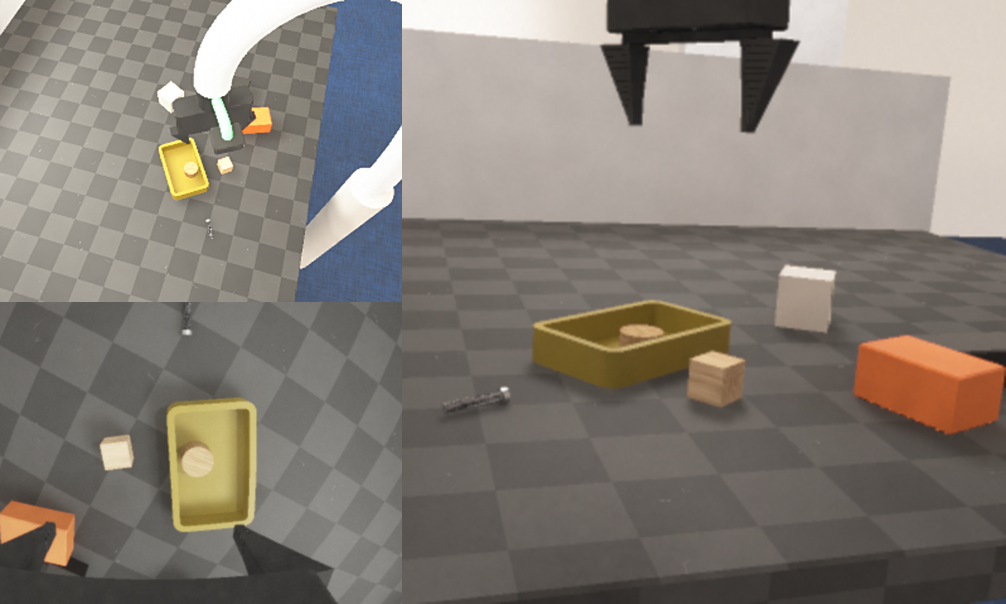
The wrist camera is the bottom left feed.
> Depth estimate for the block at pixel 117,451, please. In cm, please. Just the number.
27.1
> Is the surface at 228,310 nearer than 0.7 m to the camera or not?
Yes
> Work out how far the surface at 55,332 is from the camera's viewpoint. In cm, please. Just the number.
25.3
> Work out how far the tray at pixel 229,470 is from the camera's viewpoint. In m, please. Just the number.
0.313
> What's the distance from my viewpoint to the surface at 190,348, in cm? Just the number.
27.5
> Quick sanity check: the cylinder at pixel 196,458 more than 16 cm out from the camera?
Yes
